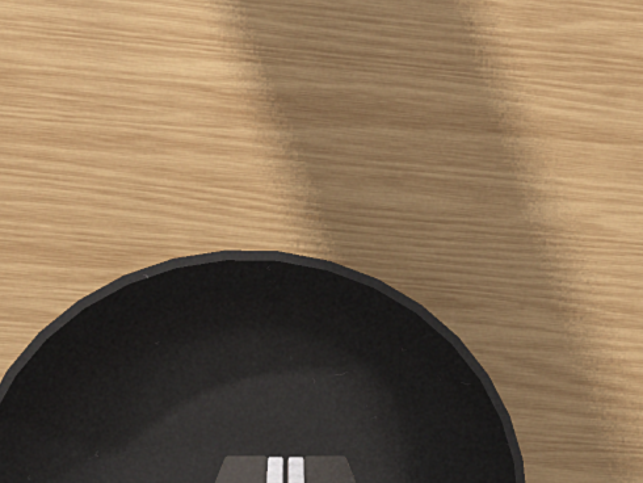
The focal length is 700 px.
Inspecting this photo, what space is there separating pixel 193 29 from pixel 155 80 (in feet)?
0.07

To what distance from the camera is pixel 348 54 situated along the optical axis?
0.809 ft

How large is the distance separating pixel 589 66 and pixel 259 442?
0.18 m

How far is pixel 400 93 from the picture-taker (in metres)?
0.25

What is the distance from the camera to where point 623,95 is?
0.25 metres

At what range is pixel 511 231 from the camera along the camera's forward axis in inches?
10.24

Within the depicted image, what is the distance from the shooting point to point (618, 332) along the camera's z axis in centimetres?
26.9

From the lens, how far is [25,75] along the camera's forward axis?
242mm

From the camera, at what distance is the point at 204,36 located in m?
0.24

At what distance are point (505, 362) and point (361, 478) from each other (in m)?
0.07

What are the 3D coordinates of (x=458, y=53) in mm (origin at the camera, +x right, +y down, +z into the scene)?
(48, -66, 248)

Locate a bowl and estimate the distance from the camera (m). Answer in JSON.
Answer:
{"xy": [240, 379], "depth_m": 0.260}

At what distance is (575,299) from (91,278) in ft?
0.59

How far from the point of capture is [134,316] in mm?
230

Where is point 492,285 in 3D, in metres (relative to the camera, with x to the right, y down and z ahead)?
(0.064, 0.016, 0.263)
